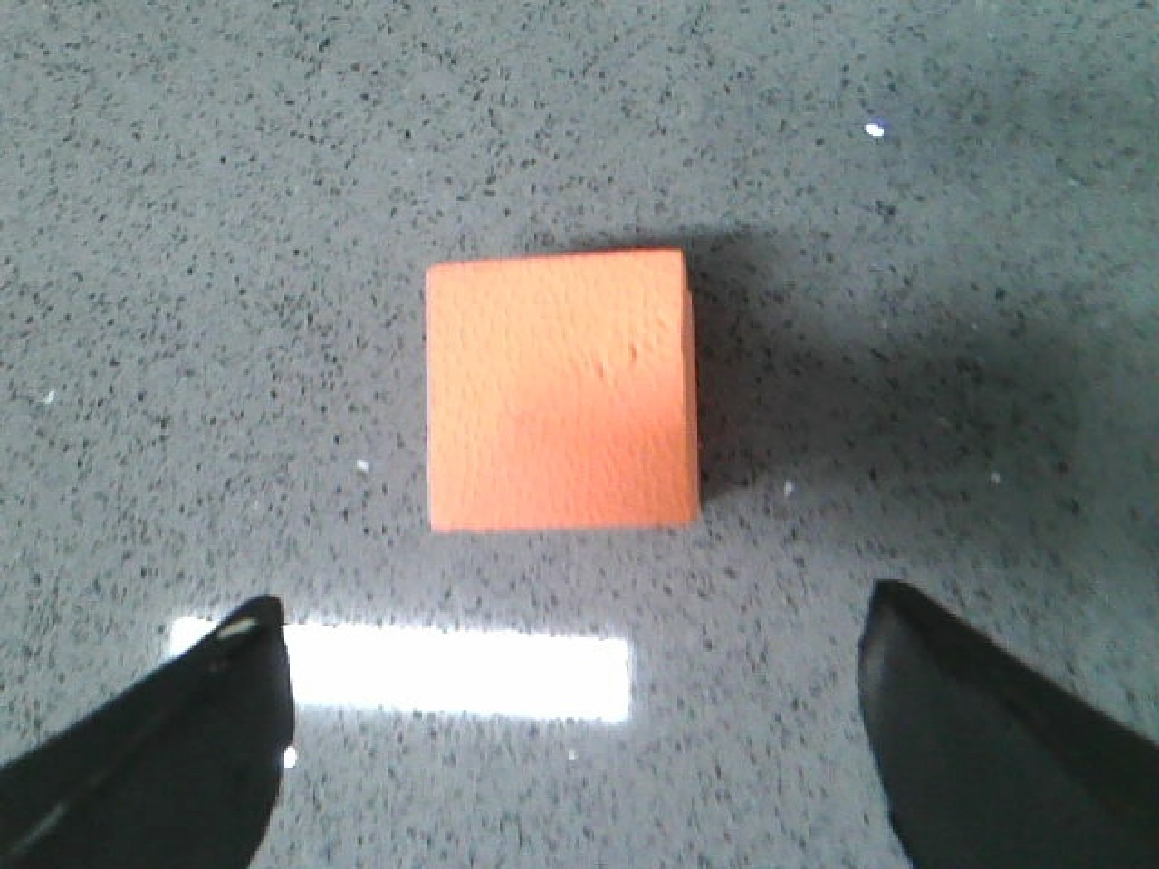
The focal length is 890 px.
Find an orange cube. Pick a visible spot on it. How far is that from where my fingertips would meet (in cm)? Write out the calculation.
Where the fingertips would meet: at (596, 658), depth ≈ 11.7 cm
Orange cube: at (562, 361), depth ≈ 20.0 cm
Forward = object depth - fingertip depth = 20.0 - 11.7 = 8.3 cm
Right of the fingertips ≈ -0.6 cm
Down from the fingertips ≈ -4.4 cm
Distance = sqrt(forward^2 + right^2 + down^2) = sqrt(8.3^2 + (-0.6)^2 + (-4.4)^2) = 9.4 cm
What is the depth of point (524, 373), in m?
0.201
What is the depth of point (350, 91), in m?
0.277
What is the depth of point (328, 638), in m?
0.269
